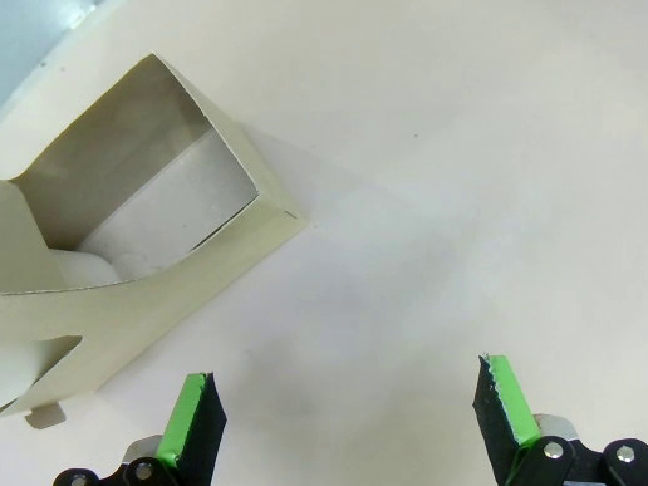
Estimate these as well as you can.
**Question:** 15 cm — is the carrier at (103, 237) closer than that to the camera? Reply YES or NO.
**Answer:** NO.

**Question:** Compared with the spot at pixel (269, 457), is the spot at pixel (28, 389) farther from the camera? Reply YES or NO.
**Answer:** NO.

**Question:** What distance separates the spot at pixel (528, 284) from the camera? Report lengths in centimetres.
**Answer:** 22.5 cm.

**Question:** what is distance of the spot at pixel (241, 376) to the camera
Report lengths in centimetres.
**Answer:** 24.6 cm.

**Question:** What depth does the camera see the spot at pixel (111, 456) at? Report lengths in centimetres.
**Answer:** 25.5 cm.

